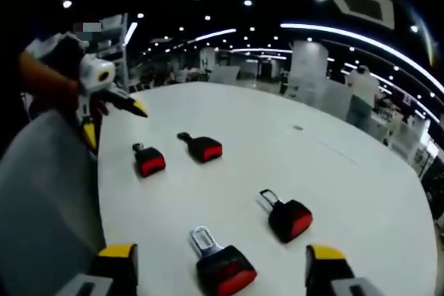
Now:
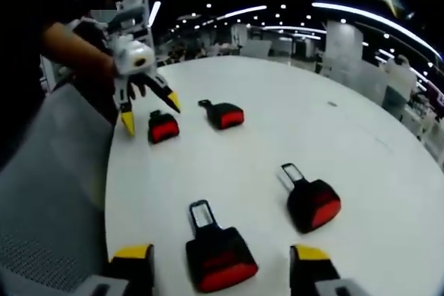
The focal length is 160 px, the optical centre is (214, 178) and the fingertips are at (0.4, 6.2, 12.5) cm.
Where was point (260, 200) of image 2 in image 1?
[246, 221]
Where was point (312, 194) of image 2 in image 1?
[288, 212]
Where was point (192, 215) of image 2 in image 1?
[194, 240]
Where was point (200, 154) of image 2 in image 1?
[188, 186]
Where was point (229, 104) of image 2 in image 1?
[208, 138]
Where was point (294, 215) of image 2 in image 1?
[276, 230]
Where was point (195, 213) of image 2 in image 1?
[196, 238]
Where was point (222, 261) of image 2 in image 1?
[230, 271]
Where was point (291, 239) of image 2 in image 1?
[276, 249]
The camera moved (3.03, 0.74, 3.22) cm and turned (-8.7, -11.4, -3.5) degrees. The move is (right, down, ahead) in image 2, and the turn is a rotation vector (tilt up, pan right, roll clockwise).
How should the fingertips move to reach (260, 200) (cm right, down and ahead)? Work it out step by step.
In image 1: (246, 221)
Lens distortion: small
Corrected for the turn = (246, 221) rotated by (8.7, 11.4, 3.5) degrees = (277, 200)
Disparity in x = 277 − 260 = 17 px
Pixels from centre = 277 − 214 = 63 px
Depth = (focal length × move right − pixels from centre × move ahead) ÷ disparity = (160 × 3.03 − 63 × 3.22) ÷ 17 = (484.8 − 202.86) ÷ 17 = 281.94 ÷ 17 = 16.6 cm
Right of the camera ≈ 4.9 cm
Down from the camera ≈ 2.4 cm
From the fingertips = (right, down, depth) − fingertips = (4.9, 2.4, 16.6) − (0.4, 6.2, 12.5) = (4.5, -3.8, 4.1) cm
Between the fingers? no
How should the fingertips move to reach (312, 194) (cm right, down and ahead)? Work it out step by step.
In image 1: (288, 212)
Lens distortion: too large to triangulate
Depth ≈ 13.3 cm
Right of the camera ≈ 9.4 cm
Down from the camera ≈ 1.6 cm
From the fingertips = (right, down, depth) − fingertips = (9.4, 1.6, 13.3) − (0.4, 6.2, 12.5) = (9.0, -4.6, 0.8) cm
Between the fingers? no
